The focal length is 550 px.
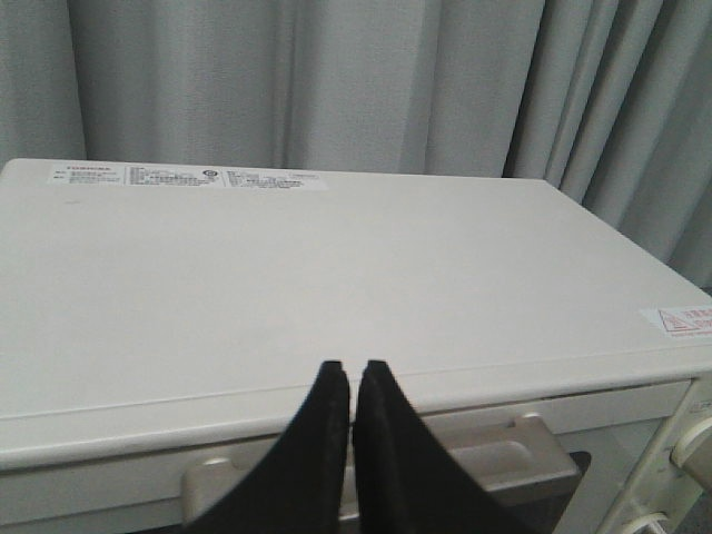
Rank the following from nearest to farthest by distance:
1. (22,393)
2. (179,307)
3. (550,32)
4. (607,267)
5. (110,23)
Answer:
(22,393) → (179,307) → (607,267) → (110,23) → (550,32)

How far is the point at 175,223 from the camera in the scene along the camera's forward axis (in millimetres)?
266

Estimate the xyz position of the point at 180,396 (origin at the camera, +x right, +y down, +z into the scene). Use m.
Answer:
(-0.054, 0.047, 0.171)

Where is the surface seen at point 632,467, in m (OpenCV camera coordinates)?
(0.133, 0.107, 0.266)

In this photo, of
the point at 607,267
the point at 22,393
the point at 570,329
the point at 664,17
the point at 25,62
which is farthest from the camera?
the point at 664,17

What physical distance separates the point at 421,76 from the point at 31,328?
0.349 meters

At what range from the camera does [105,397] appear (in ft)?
0.542

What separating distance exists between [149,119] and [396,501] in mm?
405

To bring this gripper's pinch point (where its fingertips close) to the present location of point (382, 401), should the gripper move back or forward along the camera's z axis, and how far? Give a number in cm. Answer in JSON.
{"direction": "back", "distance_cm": 2.4}

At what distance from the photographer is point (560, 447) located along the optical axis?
8.14 inches

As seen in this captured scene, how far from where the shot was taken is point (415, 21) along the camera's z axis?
16.48 inches

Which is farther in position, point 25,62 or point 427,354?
point 25,62

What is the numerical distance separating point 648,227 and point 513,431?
1.910ft

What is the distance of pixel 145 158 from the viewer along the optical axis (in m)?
0.433

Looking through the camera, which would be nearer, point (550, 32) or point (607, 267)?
point (607, 267)

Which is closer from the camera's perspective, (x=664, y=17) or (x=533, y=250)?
(x=533, y=250)

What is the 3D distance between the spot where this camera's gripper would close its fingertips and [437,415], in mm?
87

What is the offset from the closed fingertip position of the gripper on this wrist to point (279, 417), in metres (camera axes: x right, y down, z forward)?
(-0.024, 0.021, 0.055)

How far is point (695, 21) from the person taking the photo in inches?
20.78

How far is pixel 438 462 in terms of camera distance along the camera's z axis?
76 mm

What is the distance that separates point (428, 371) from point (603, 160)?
505mm

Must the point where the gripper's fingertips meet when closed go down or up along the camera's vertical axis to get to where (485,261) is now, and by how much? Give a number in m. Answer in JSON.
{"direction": "up", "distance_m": 0.024}

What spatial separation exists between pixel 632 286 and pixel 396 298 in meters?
0.140

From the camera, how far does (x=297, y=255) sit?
0.849 feet

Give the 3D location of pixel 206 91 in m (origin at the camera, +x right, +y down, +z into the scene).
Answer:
(-0.111, -0.113, 0.407)

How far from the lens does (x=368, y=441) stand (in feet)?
0.284

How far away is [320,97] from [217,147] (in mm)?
92
